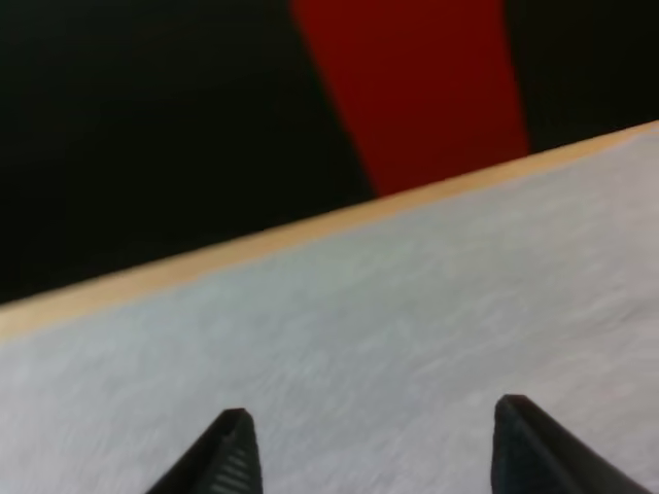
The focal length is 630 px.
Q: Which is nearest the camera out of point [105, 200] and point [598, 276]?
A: point [598, 276]
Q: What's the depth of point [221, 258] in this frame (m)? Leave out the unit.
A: 0.665
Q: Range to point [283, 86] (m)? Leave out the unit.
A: 0.915
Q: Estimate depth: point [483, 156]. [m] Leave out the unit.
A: 1.156
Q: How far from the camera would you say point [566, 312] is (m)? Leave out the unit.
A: 0.588
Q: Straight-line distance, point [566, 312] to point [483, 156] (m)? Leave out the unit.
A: 0.617
